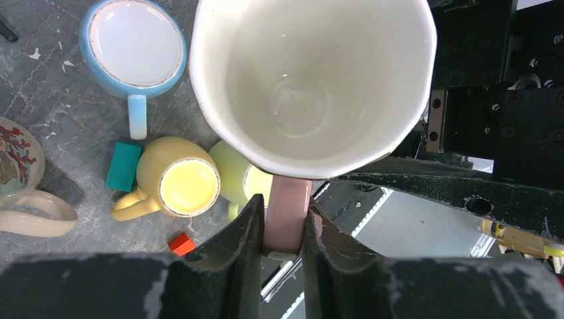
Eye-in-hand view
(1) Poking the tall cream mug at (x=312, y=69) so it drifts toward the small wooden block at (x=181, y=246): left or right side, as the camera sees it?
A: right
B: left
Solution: A
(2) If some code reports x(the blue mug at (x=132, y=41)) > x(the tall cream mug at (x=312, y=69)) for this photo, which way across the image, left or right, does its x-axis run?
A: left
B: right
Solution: A
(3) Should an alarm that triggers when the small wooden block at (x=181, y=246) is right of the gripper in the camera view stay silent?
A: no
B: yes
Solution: B
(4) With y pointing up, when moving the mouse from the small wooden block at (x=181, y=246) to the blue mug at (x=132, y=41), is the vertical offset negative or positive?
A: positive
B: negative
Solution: A
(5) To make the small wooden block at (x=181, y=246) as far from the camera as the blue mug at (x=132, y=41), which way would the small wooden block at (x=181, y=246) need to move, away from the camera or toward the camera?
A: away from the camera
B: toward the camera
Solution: B
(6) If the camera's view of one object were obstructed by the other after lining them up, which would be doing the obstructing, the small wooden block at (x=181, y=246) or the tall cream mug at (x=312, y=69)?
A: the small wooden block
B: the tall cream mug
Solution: B
